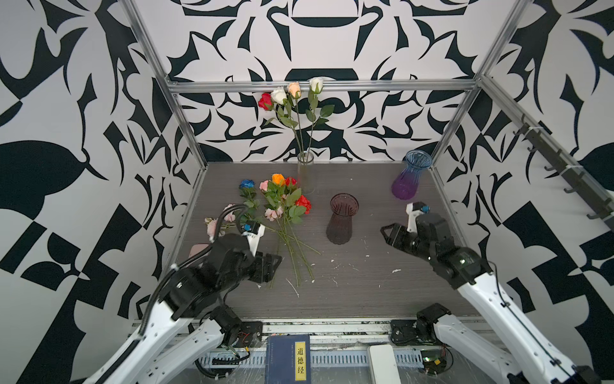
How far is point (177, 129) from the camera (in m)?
1.068
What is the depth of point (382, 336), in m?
0.762
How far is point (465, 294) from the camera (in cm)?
49.7
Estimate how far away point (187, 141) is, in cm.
113.7
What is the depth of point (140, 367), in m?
0.421
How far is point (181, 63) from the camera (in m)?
0.903
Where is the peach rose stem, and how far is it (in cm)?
(294, 89), 88.5 cm
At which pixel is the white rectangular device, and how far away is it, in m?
(382, 363), 0.664 m
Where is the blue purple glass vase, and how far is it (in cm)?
(405, 185), 105.0 cm
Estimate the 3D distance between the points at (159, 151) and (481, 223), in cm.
127.9
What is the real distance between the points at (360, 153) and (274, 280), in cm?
75.5
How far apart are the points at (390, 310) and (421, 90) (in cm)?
85.5
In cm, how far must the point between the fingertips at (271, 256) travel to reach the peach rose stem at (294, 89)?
59.2
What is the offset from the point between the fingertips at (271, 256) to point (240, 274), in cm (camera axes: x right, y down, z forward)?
-4.8, -0.2, -14.4
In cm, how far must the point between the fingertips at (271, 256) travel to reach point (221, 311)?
20.0
